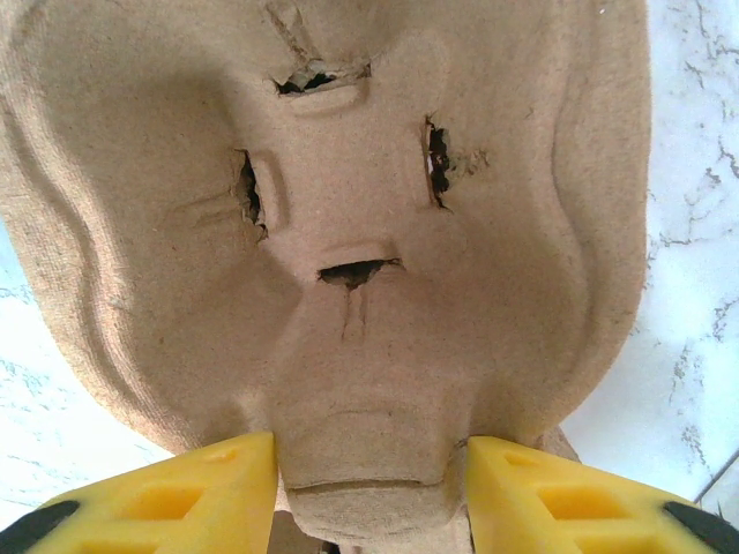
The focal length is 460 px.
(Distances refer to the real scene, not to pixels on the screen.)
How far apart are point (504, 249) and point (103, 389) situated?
0.268ft

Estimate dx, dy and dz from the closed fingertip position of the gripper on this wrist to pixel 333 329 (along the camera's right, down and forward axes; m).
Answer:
(-0.009, -0.025, 0.009)

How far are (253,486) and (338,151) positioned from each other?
2.92 inches

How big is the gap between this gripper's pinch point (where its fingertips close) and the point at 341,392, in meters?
0.016

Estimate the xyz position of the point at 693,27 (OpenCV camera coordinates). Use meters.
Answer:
(0.100, -0.078, 0.139)

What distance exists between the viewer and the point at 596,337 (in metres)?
0.074

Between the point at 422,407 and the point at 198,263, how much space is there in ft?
0.184

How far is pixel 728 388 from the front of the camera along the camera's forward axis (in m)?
0.174

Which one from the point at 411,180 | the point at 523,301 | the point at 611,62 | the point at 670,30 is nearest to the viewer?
the point at 611,62

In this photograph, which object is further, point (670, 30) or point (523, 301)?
point (670, 30)

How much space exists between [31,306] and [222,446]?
5.39 inches

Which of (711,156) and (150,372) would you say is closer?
(150,372)

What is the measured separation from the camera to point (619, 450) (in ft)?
0.602

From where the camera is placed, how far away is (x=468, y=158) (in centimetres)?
9.3

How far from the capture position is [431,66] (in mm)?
94

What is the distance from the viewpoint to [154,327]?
90 millimetres

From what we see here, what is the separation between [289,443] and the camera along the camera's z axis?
0.290ft

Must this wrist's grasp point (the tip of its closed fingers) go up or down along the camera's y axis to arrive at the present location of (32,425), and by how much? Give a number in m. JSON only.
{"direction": "down", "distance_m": 0.024}

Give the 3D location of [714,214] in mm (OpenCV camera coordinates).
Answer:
(119, -23, 155)

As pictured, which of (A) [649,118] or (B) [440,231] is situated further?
(B) [440,231]

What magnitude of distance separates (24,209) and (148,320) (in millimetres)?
28

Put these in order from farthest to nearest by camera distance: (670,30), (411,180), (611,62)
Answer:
1. (670,30)
2. (411,180)
3. (611,62)

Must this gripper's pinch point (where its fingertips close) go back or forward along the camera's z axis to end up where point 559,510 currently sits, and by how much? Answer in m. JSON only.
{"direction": "back", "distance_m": 0.022}

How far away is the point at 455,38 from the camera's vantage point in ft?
0.273

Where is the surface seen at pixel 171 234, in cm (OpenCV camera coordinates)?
(-4.0, -0.9, 9.2)

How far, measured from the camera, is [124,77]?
8.3cm
